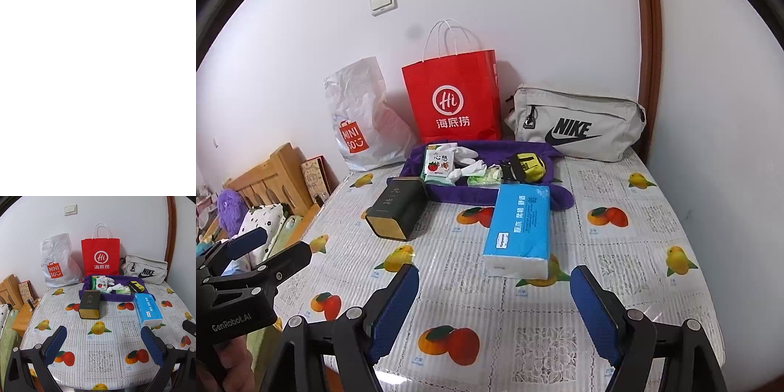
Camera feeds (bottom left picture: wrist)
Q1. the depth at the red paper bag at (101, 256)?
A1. 53.2 cm

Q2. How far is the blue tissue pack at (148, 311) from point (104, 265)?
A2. 38.6 cm

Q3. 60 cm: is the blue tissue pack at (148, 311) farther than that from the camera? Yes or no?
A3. no

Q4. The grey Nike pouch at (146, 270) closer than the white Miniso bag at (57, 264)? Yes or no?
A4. no

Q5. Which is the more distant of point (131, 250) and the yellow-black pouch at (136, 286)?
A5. point (131, 250)

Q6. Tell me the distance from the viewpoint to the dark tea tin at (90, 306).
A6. 34.0 cm

